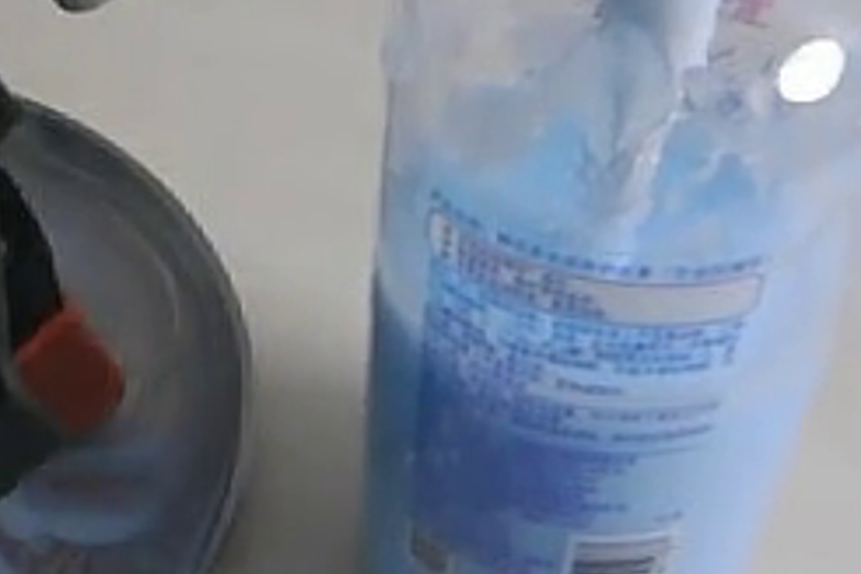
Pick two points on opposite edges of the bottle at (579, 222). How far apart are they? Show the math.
True size ≈ 8.0 cm
Endpoints: (379, 213), (858, 236)
Size in pixels = √((858 − 379)² + (236 − 213)²) = 480 px
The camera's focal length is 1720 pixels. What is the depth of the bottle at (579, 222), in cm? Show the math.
Depth = focal length × true size ÷ size in pixels = 1720 × 8.0 ÷ 480 = 28.7 cm
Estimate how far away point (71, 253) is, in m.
0.490
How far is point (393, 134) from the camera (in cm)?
29.9
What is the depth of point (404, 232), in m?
0.307
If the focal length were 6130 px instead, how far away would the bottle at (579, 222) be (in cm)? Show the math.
Depth = focal length × true size ÷ size in pixels = 6130 × 8.0 ÷ 480 = 102.2 cm
